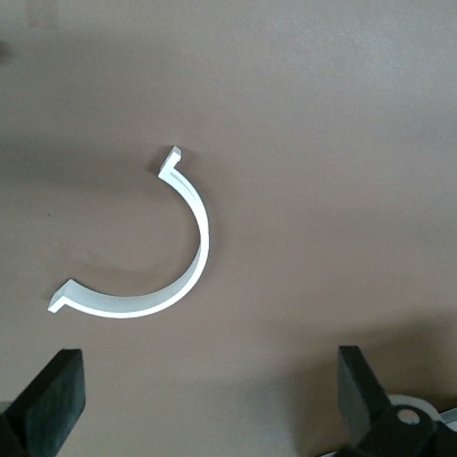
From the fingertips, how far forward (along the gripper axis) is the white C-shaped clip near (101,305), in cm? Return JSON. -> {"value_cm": 24}
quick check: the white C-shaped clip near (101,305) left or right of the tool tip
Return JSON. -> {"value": "left"}
